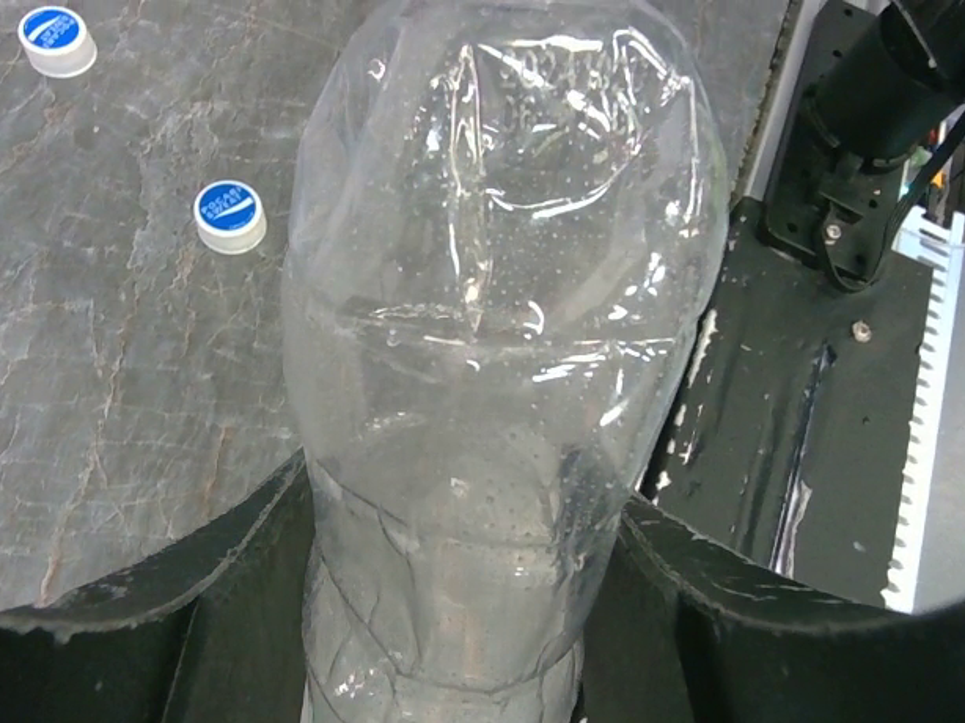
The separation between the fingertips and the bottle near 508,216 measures 0.066 metres.
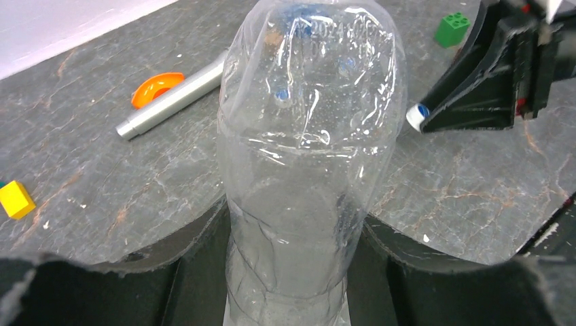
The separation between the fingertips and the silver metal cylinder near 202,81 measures 0.349 metres.
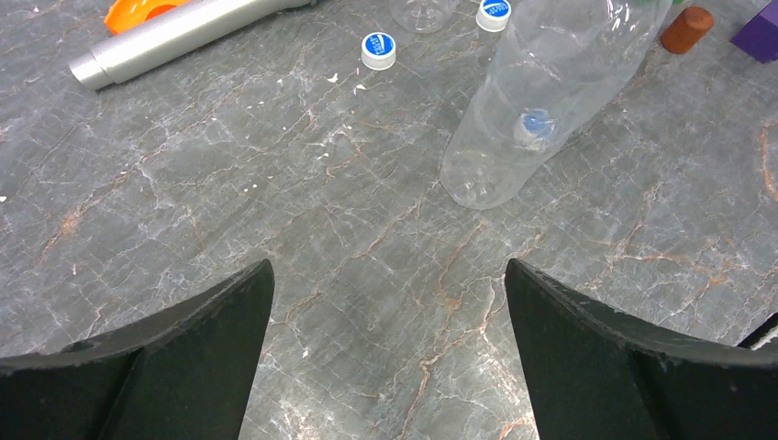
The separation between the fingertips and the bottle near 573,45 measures 0.123 metres.
